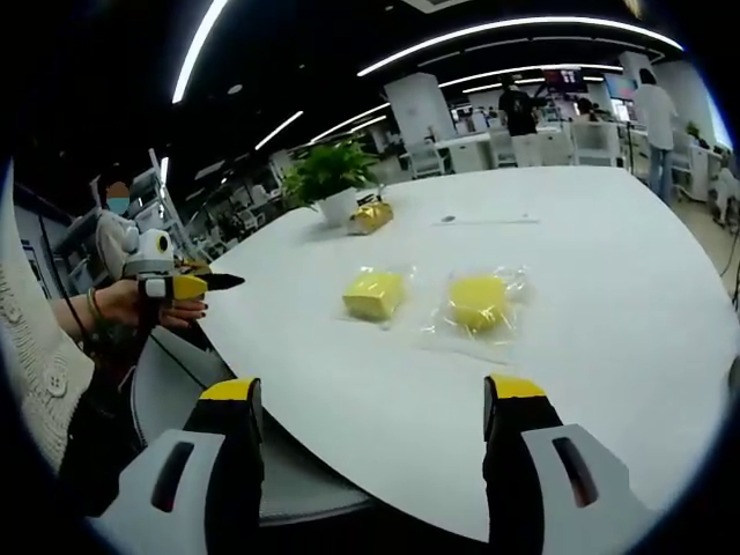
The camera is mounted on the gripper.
Measured in 3D, the distance from the spot at [405, 232] to the spot at [334, 332] is 14 inches.
From the viewpoint of this photo, the spot at [459, 165] is 113 inches away.
From the viewpoint of this photo, the spot at [334, 332] is 16 inches away.
